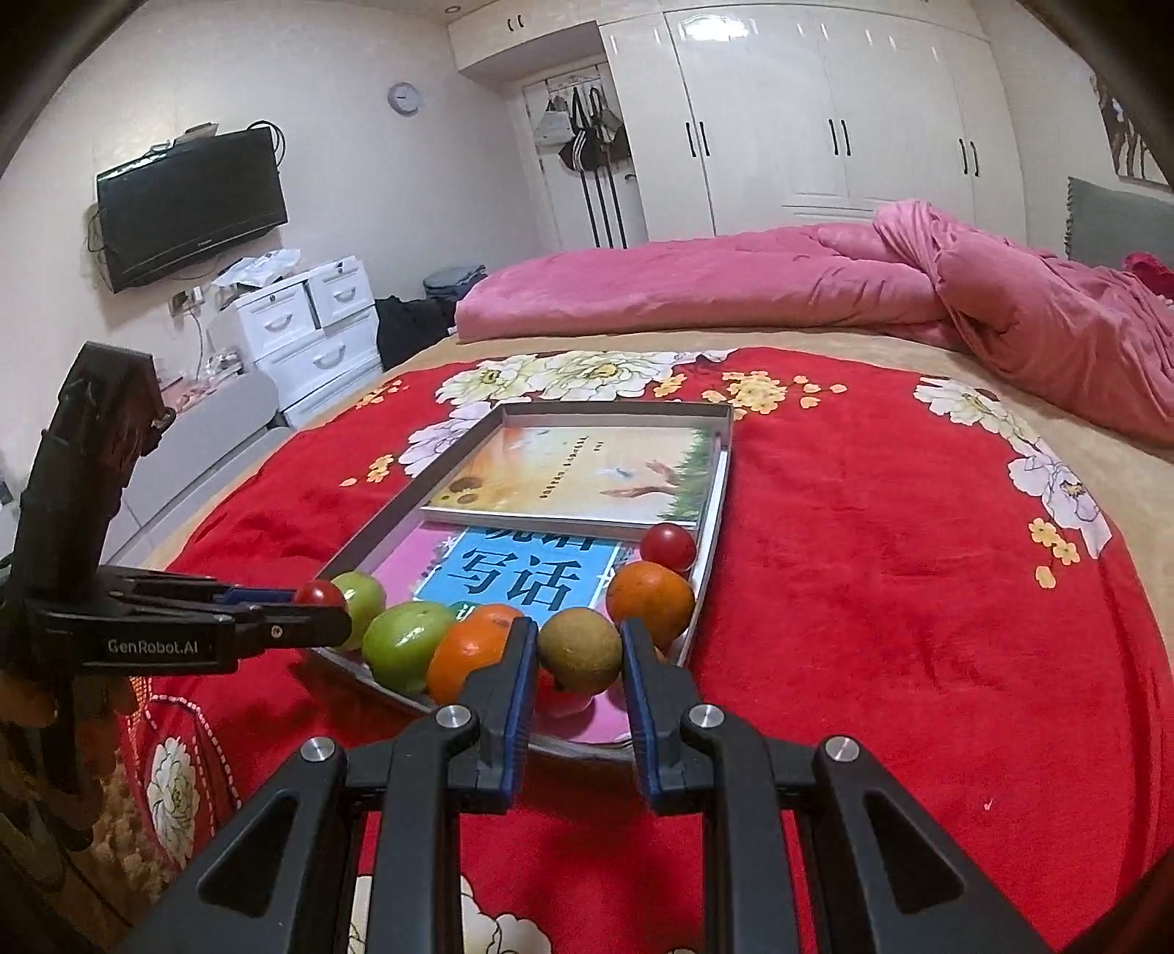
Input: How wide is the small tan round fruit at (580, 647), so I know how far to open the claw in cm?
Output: Somewhere near 2.3 cm.
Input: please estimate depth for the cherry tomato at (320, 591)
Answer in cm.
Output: Looks like 18.2 cm.
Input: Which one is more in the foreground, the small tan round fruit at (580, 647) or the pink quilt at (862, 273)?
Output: Pretty sure it's the small tan round fruit.
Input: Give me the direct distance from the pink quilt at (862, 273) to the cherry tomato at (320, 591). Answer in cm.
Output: Around 78.7 cm.
